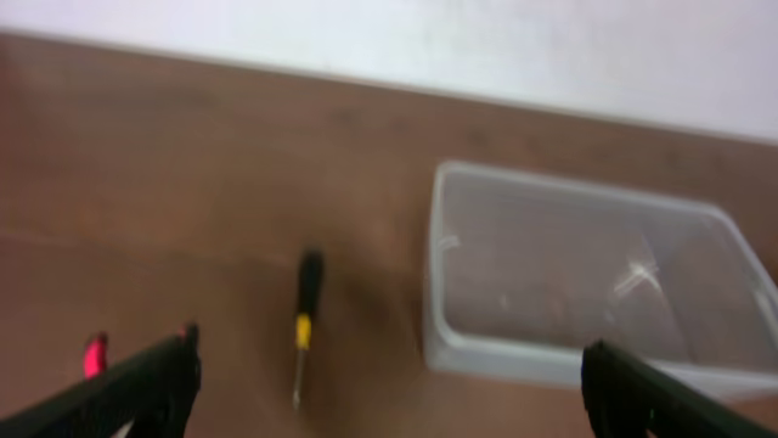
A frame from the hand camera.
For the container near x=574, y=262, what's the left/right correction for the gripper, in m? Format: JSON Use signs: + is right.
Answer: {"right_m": 0.215}
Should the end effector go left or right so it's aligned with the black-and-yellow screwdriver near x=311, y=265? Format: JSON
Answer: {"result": "left"}
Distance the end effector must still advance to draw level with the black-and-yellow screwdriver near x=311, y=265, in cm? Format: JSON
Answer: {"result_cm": 27.2}
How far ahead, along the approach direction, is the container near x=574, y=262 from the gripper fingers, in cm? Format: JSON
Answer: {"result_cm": 32.5}
